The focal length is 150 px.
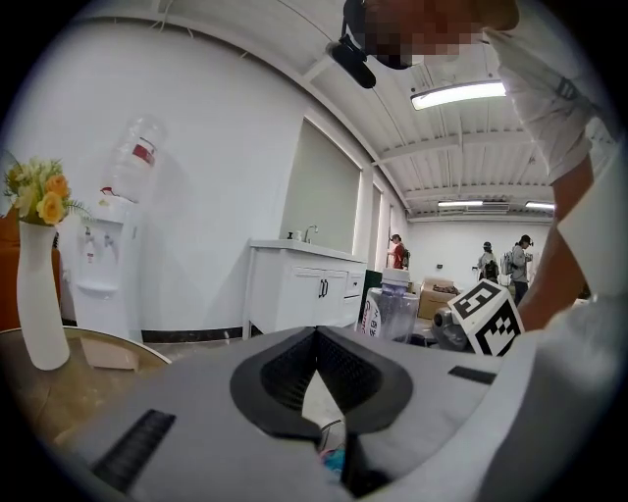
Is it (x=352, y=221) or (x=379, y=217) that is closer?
(x=352, y=221)

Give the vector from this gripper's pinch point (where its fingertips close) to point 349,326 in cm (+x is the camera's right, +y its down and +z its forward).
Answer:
(36.1, 72.6, 131.5)

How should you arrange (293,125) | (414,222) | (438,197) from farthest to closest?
1. (414,222)
2. (438,197)
3. (293,125)

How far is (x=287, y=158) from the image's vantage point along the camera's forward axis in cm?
130.3

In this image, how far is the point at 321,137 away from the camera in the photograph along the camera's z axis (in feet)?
5.912

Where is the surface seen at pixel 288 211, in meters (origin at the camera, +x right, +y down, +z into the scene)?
(-0.258, -0.408, 1.476)

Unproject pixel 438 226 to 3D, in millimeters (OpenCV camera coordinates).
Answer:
(3925, -769, 3886)

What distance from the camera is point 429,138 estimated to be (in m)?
1.772

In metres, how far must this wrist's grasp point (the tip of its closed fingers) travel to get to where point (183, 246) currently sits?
1.092

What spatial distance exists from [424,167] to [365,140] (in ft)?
5.098

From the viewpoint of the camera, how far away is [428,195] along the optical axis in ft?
10.266

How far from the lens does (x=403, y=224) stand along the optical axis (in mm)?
4309

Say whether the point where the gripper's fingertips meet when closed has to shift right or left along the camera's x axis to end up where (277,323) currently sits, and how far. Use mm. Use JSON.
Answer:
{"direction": "left", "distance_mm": 209}

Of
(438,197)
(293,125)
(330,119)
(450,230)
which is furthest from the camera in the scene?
(450,230)

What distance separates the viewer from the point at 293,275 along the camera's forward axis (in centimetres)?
81.7

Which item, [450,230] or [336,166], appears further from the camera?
[450,230]

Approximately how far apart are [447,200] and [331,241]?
3.834m

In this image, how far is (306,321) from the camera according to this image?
0.908 m

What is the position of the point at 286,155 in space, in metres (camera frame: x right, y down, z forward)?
(-0.275, -0.936, 1.289)

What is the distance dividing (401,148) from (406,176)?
1.010m

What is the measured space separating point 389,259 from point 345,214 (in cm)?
207.5

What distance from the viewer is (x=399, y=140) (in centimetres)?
203.7

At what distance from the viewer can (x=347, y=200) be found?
2.248 meters

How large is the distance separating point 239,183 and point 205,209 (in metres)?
0.329

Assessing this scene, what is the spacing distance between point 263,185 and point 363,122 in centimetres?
204.6

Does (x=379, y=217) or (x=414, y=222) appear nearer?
(x=379, y=217)

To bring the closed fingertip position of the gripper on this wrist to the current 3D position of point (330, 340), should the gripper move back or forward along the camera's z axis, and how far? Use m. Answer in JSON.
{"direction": "back", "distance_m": 0.025}
